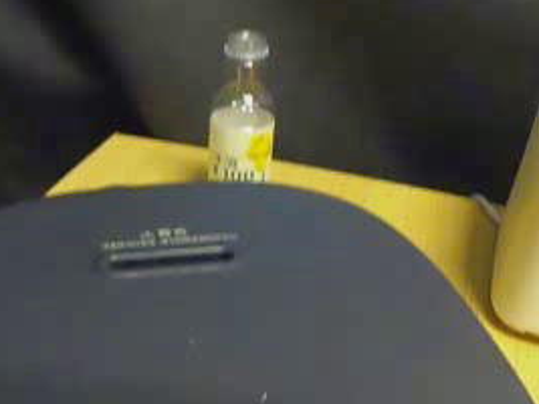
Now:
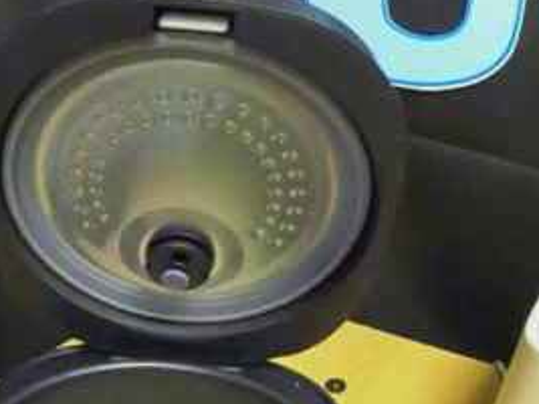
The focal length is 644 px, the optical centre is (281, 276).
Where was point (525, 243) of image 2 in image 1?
[496, 63]
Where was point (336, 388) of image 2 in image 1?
hidden
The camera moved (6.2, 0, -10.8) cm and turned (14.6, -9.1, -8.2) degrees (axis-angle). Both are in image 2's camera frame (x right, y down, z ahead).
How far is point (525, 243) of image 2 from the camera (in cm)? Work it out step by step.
Match in image 1: (496, 63)
Lens distortion: too large to triangulate
Estimated depth ~ 75.5 cm
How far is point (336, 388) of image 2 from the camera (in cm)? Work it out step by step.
Match in image 1: hidden, so can't triangulate
Estimated depth ~ 68.5 cm
